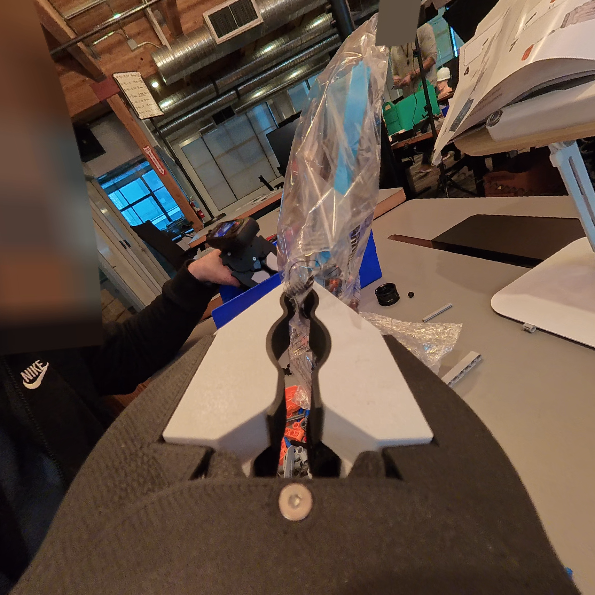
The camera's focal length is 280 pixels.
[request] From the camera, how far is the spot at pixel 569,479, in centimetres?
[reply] 16.2 cm
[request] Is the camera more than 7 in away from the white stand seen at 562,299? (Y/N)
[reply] Y
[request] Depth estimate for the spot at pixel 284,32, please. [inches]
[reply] 198.4 in
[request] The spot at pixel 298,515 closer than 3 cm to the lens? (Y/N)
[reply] N
